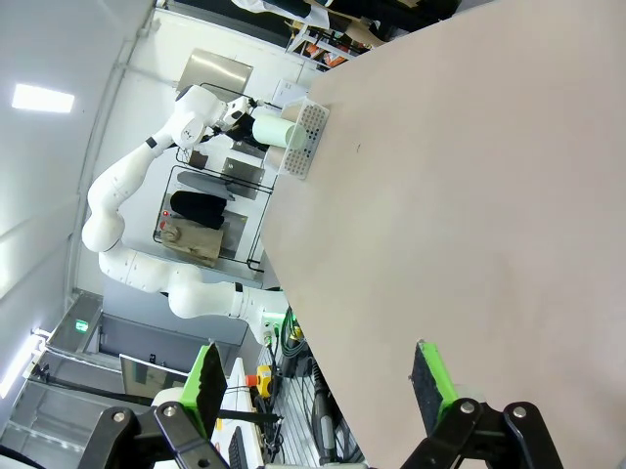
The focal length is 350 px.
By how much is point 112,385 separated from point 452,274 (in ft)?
12.31

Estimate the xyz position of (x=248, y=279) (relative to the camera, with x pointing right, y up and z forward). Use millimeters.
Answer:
(-819, -407, 4388)

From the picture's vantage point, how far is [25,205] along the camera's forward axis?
2.29m

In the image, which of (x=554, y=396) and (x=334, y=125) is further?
(x=334, y=125)

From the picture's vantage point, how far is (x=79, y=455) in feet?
6.88

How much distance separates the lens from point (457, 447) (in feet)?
0.25

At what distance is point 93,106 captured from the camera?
9.966ft

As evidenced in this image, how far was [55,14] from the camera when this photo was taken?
5.277 ft

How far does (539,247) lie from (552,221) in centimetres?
2.5

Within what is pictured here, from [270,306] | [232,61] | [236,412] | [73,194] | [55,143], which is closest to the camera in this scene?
[236,412]

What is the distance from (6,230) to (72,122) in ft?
4.17

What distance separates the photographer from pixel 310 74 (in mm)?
3919

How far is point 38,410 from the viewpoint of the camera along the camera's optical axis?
2.26 meters

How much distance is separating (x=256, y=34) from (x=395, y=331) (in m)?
4.20

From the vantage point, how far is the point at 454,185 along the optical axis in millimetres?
372

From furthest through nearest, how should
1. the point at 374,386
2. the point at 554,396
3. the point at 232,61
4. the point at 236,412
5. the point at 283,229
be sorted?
the point at 232,61
the point at 283,229
the point at 236,412
the point at 374,386
the point at 554,396

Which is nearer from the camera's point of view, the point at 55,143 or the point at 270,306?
the point at 270,306

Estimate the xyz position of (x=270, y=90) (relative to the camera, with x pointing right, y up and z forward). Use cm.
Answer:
(-51.7, 184.2, 388.1)

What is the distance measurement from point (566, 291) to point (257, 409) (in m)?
1.07

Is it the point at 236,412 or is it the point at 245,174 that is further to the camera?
the point at 245,174

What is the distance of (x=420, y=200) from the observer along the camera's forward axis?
1.398 feet

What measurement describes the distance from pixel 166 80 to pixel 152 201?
146.0cm

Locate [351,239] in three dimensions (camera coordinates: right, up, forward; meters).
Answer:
(0.060, 0.012, 0.573)
